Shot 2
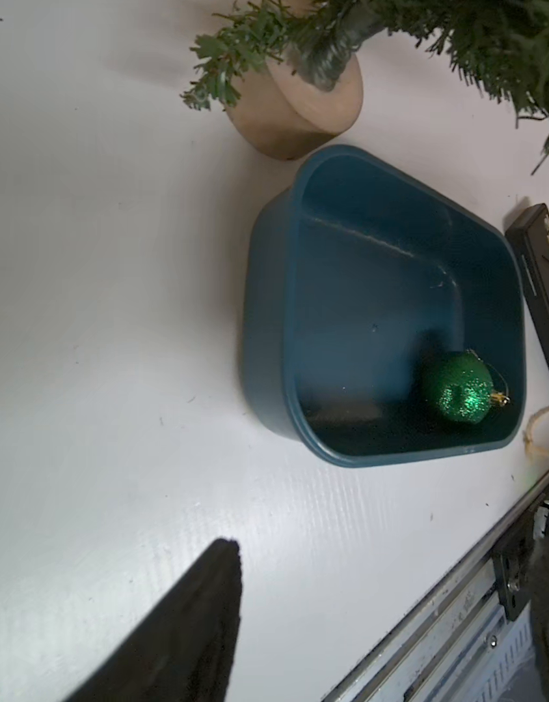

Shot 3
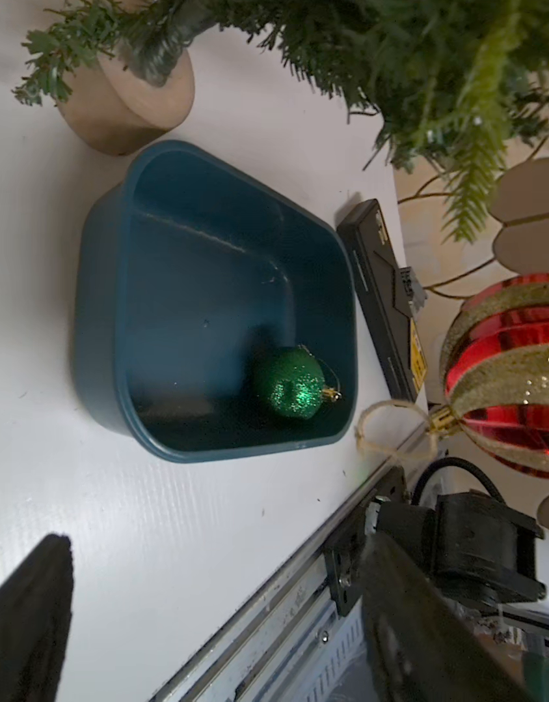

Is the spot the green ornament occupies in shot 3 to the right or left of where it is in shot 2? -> left
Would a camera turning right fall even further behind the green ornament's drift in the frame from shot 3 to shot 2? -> no
